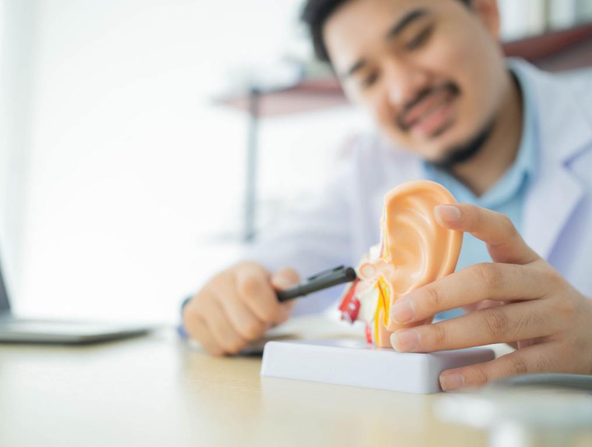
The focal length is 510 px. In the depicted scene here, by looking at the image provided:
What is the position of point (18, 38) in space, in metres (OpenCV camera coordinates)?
(-1.49, -1.00, 2.74)

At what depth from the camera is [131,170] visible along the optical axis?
274 cm

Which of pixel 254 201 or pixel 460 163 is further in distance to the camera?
pixel 254 201

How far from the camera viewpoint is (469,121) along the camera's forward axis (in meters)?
1.23

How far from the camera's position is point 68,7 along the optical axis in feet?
9.36

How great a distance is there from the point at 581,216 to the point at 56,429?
3.31 ft

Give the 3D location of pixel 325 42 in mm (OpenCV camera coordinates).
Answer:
(80, -491, 1387)

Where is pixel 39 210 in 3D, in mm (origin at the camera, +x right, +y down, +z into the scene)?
(-1383, -68, 2760)

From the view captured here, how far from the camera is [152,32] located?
2748 millimetres

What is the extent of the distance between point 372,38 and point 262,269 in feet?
2.20

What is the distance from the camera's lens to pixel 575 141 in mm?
1059

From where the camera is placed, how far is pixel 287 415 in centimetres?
34

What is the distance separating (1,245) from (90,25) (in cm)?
128

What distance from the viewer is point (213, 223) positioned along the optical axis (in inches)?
102

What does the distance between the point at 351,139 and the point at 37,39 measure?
204 cm

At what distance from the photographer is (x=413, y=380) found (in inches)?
16.1

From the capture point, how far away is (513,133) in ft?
4.35

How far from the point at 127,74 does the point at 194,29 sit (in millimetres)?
443

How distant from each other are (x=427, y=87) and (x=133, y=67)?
207 cm

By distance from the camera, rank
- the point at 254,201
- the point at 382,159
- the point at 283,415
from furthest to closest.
the point at 254,201, the point at 382,159, the point at 283,415

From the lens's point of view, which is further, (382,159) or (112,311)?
(112,311)

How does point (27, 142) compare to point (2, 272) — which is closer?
point (2, 272)

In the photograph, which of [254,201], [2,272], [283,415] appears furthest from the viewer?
[254,201]
